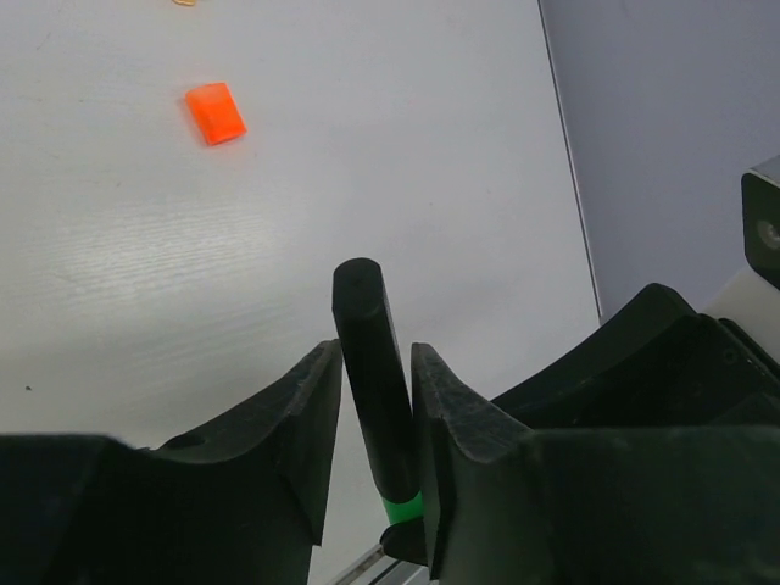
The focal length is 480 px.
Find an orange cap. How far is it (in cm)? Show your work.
Position in the image: (212, 106)
Edges: (203, 86), (227, 139)
Size in pixels = √((227 − 203)² + (139 − 86)²) = 58 px
True size ≈ 3.2 cm
Distance = focal length × true size / size in pixels = 480 × 3.2 / 58 = 26.5 cm
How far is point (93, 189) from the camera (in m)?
0.241
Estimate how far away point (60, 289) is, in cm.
22.7
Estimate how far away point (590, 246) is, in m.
0.690
